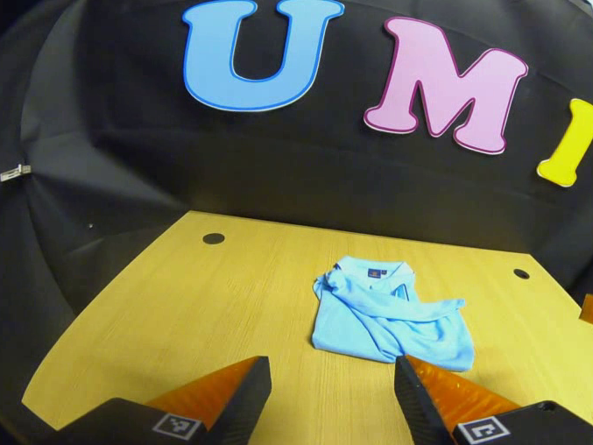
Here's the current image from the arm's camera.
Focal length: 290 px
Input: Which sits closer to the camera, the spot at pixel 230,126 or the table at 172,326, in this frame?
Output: The table at 172,326
